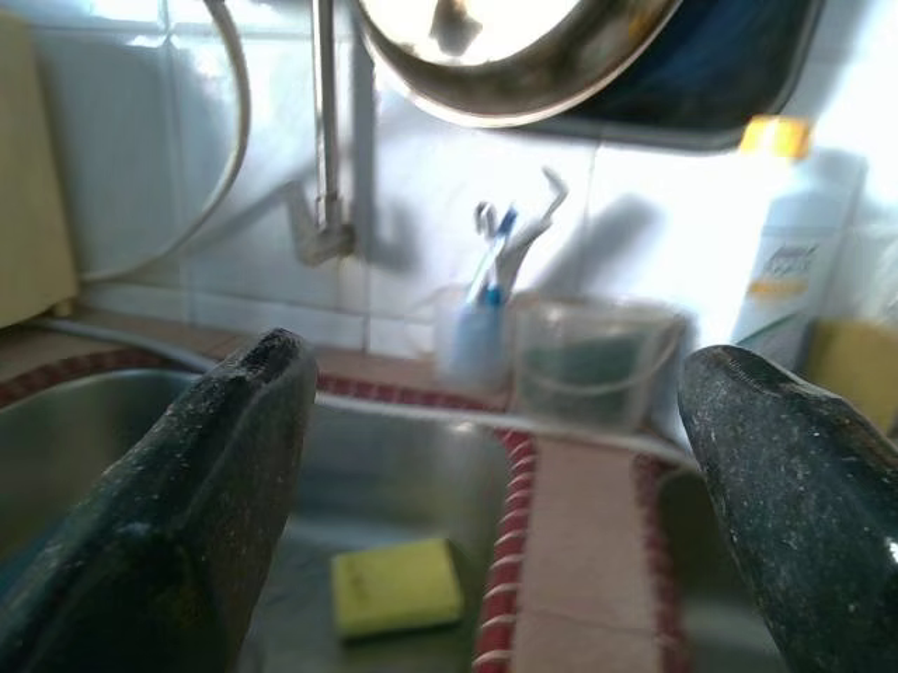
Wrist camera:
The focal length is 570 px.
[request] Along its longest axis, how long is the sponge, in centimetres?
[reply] 9.7 cm
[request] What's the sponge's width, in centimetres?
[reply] 6.6 cm
